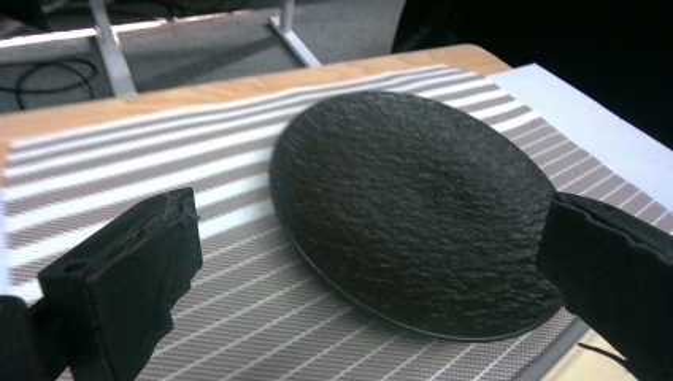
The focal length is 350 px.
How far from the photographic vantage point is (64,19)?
4.592 ft

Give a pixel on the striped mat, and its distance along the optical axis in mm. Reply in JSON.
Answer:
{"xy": [119, 183], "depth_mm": 214}

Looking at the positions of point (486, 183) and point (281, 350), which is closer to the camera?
point (281, 350)

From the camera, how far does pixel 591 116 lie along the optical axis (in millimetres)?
394

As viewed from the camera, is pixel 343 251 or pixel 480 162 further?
pixel 480 162

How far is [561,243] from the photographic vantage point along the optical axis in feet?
0.264

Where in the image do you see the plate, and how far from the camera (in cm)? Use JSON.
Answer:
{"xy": [413, 210], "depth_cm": 23.5}

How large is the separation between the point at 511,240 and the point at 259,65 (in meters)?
1.434

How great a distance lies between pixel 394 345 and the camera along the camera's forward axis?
18.0cm

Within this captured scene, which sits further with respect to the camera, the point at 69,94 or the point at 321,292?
the point at 69,94

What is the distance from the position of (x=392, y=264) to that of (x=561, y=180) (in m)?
0.202

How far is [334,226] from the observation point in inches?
8.12

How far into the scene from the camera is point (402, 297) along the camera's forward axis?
180 mm

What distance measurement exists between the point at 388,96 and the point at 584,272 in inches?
9.47

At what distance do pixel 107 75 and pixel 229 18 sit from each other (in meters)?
0.692

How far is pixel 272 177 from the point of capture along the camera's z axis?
20.8 cm

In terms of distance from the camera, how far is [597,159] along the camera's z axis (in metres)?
0.336

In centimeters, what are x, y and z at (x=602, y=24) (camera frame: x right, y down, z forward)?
(64.2, -40.3, 82.7)

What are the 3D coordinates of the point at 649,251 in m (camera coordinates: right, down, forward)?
(0.057, 0.011, 0.062)
